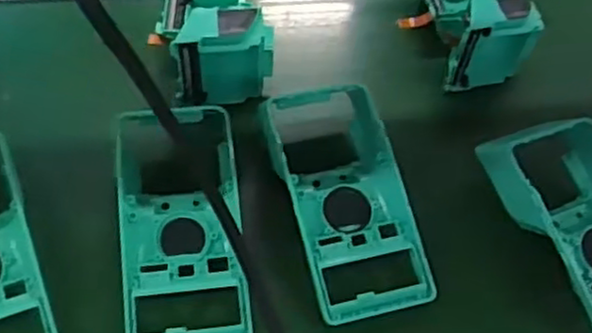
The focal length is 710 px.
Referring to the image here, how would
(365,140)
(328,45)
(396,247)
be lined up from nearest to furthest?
(396,247)
(365,140)
(328,45)

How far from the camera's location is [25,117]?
0.58 metres

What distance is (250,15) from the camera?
54.8cm

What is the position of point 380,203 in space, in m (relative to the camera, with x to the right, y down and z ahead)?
(0.062, 0.027, 0.520)

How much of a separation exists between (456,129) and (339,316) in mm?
236

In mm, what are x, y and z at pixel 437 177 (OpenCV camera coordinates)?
(128, 10, 638)

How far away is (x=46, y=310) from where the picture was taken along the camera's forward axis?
0.45 meters

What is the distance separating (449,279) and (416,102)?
0.543ft

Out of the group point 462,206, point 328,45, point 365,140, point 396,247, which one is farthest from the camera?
point 328,45

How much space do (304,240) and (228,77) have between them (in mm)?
165

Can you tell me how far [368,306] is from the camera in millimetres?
473

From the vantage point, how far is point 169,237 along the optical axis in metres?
0.49

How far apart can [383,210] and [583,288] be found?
146 mm

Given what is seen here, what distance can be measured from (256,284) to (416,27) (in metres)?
0.30

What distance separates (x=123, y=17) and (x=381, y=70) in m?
0.24

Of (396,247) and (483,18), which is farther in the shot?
(483,18)

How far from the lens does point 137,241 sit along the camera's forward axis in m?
0.48

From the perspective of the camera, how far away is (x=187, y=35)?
1.762 feet

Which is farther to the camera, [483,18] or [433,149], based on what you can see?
[433,149]

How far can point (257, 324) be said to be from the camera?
18.27 inches

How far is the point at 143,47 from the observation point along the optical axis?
631mm

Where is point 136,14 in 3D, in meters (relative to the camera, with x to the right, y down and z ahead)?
(-0.143, -0.136, 0.633)

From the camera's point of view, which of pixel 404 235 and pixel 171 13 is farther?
pixel 171 13
